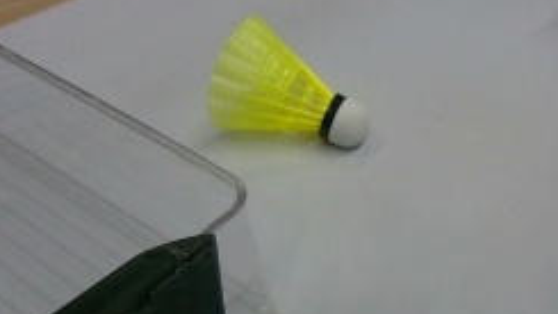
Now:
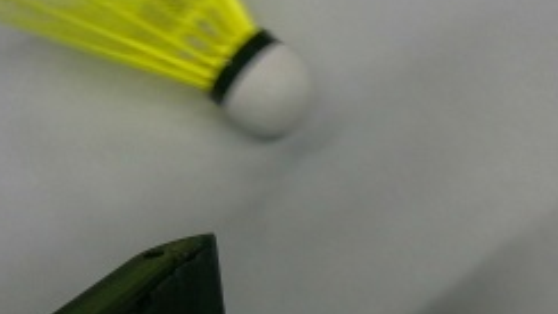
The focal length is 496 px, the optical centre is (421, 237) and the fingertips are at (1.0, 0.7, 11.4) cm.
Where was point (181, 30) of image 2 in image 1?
[302, 104]
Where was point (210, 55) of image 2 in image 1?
[318, 113]
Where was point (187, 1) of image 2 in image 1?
[302, 90]
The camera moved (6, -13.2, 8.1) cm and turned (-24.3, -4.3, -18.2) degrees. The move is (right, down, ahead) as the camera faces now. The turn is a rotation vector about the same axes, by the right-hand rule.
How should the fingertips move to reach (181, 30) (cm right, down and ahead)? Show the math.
Same point in image 1: (302, 104)
Lens distortion: small
Corrected for the turn = (302, 104) rotated by (24.3, 4.3, 18.2) degrees = (413, -198)
Disparity in x = 413 - 181 = 232 px
Pixels from centre = 413 - 421 = -8 px
Depth = (focal length * move right - pixels from centre * move ahead) / disparity = (496 * 6 - (-8) * 8.1) / 232 = (2976 - (-64.8)) / 232 = 3040.8 / 232 = 13.1 cm
Right of the camera = (x - centre x) * depth / focal length = (181 - 421) * 13.1 / 496 = -6.3 cm
Down from the camera = (y - centre y) * depth / focal length = (30 - 237) * 13.1 / 496 = -5.5 cm
From the fingertips = (right, down, depth) - fingertips = (-6.3, -5.5, 13.1) - (1.0, 0.7, 11.4) = (-7.3, -6.2, 1.7) cm
If I closed now, would that point be between the fingertips? no
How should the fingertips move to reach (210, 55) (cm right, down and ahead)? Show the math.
Same point in image 1: (318, 113)
Lens distortion: small
Corrected for the turn = (318, 113) rotated by (24.3, 4.3, 18.2) degrees = (429, -178)
Disparity in y = -178 - 55 = -233 px
Pixels from centre = -178 - 237 = -415 px
Depth = (focal length * move down - pixels from centre * move ahead) / disparity = (496 * (-13.2) - (-415) * 8.1) / (-233) = (-6547.2 - (-3361.5)) / (-233) = -3185.7 / (-233) = 13.7 cm
Right of the camera = (x - centre x) * depth / focal length = (210 - 421) * 13.7 / 496 = -5.8 cm
Down from the camera = (y - centre y) * depth / focal length = (55 - 237) * 13.7 / 496 = -5.0 cm
From the fingertips = (right, down, depth) - fingertips = (-5.8, -5.0, 13.7) - (1.0, 0.7, 11.4) = (-6.8, -5.7, 2.3) cm
If I closed now, would that point be between the fingertips? no
